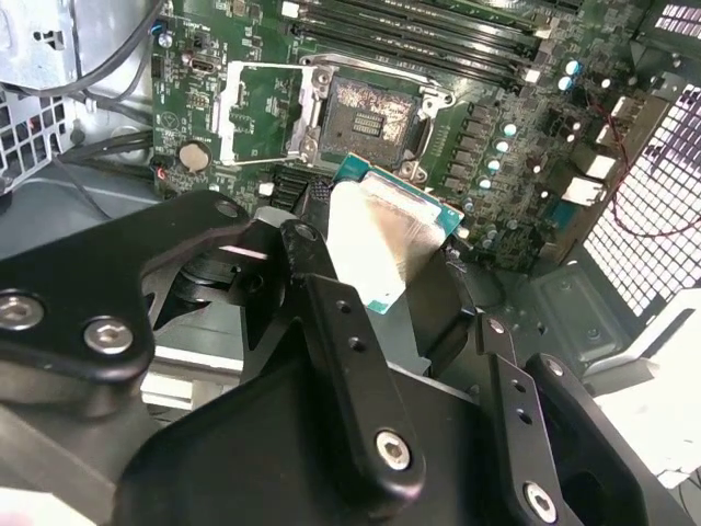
Is the point at <382, 231> less than 60 mm out from the lens?
=> No.
Find the distance between the point at <279, 186> and the point at <25, 254>.
=> 257 mm.
Please identify which of the point at <249, 244> and the point at <148, 36> is nearest the camera.
=> The point at <249, 244>.
Estimate how far the point at <585, 287> lies from the point at <523, 115> in the physical scene.
=> 120 mm.
Which is nearest the camera out of the point at <25, 254> and the point at <585, 287>?
=> The point at <25, 254>.
In the actual world, the point at <249, 244> is how far from the point at <382, 231>?
=> 53 mm.
How far away does the point at <523, 115> sit from the point where this was shot?
=> 288 mm.
